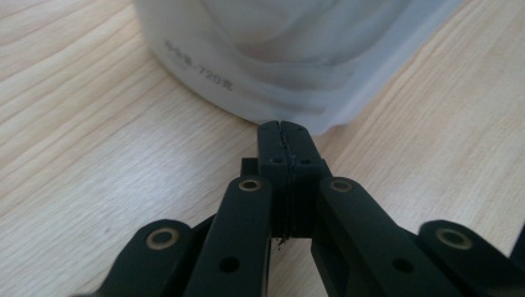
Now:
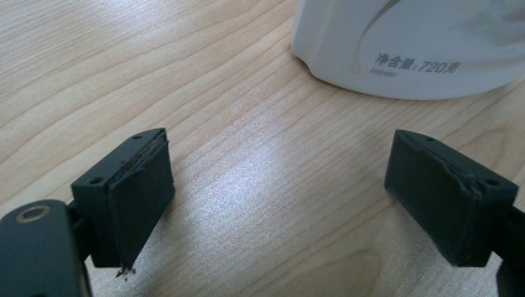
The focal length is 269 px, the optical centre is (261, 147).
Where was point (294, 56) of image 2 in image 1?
[146, 40]
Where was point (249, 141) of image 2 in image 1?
[91, 136]
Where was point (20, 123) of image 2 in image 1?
out of view
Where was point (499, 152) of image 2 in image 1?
[333, 130]
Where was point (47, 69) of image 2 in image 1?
out of view
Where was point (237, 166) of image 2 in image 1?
[76, 163]
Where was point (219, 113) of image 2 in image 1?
[57, 107]
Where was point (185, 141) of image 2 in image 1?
[13, 141]
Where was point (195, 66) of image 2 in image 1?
[25, 52]
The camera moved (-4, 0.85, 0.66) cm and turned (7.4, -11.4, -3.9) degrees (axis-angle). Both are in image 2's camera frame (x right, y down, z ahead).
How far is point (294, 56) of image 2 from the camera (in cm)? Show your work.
Match in image 1: (146, 40)
Lens distortion: small
Without the rotation = (146, 40) rotated by (-7.4, 11.4, 3.9) degrees = (214, 78)
Disparity in x = 214 - 294 = -80 px
Pixels from centre = 214 - 261 = -47 px
Depth = (focal length × move right - pixels from centre × move ahead) / disparity = (269 × (-4) - (-47) × 0.66) / (-80) = (-1076 - (-31.02)) / (-80) = -1044.98 / (-80) = 13.1 cm
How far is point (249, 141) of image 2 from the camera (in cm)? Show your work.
Match in image 1: (91, 136)
Lens distortion: small
Without the rotation = (91, 136) rotated by (-7.4, 11.4, 3.9) degrees = (158, 162)
Disparity in x = 158 - 249 = -91 px
Pixels from centre = 158 - 261 = -103 px
Depth = (focal length × move right - pixels from centre × move ahead) / disparity = (269 × (-4) - (-103) × 0.66) / (-91) = (-1076 - (-67.98)) / (-91) = -1008.02 / (-91) = 11.1 cm
